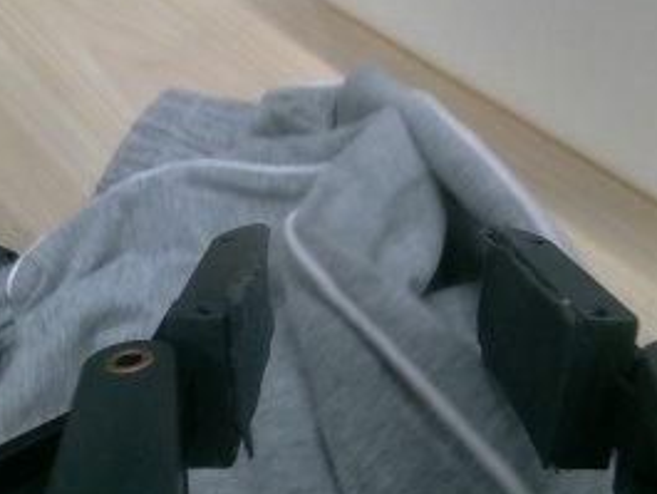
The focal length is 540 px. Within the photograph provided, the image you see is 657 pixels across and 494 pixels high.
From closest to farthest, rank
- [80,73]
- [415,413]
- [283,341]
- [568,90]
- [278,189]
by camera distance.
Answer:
1. [415,413]
2. [283,341]
3. [278,189]
4. [568,90]
5. [80,73]

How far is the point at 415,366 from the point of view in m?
0.14

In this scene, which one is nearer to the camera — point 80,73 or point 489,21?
point 489,21

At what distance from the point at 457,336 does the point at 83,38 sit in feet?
0.82

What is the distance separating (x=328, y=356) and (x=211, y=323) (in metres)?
0.09

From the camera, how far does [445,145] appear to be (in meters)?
0.18

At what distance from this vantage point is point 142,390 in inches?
2.44

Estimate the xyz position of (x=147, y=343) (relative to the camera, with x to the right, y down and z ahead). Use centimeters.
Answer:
(-2.4, 1.3, 7.1)

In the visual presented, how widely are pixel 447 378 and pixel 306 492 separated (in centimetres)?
5.0

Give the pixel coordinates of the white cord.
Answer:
(385, 341)

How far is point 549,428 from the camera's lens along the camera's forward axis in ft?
0.26

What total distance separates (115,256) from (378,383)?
0.10 m

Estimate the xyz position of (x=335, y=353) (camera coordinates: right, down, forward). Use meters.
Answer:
(0.002, 0.031, 0.161)

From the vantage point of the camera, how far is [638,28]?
18.9 centimetres

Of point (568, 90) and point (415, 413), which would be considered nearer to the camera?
point (415, 413)

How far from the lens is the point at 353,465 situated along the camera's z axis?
140mm

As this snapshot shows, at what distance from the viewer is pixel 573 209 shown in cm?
23.5

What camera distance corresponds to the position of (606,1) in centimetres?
19.0
